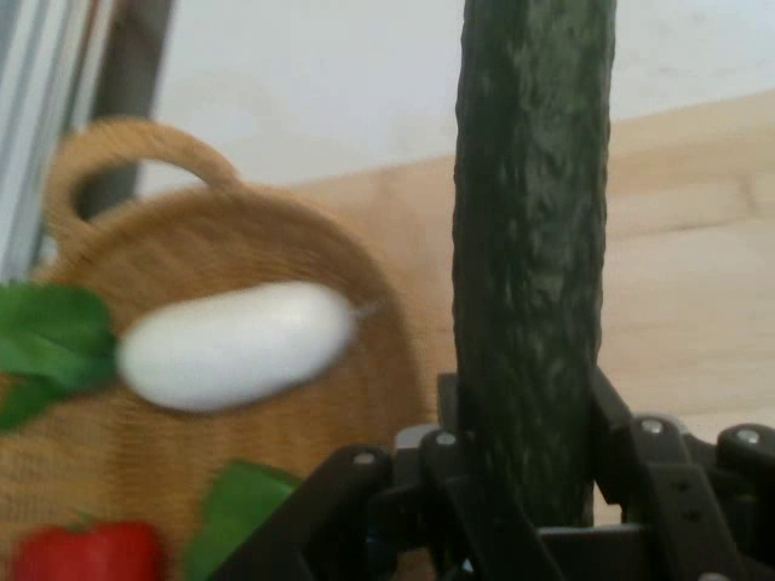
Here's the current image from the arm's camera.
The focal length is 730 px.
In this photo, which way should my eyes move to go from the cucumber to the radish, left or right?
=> Left
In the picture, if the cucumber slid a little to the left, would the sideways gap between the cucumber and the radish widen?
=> No
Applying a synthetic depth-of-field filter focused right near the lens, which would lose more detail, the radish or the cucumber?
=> The radish
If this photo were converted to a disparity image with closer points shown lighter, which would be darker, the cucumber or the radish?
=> The radish
